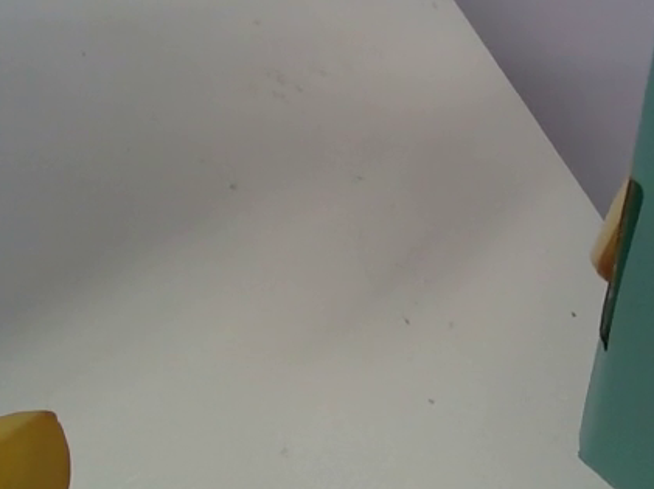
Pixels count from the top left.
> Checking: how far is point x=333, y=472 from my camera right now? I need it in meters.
0.272 meters
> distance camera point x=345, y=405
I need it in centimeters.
29.5 centimeters
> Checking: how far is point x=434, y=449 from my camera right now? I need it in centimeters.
31.6 centimeters
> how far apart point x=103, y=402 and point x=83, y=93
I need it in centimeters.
13.8 centimeters
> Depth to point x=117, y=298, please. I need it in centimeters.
24.5 centimeters
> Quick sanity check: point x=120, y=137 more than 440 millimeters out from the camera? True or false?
False
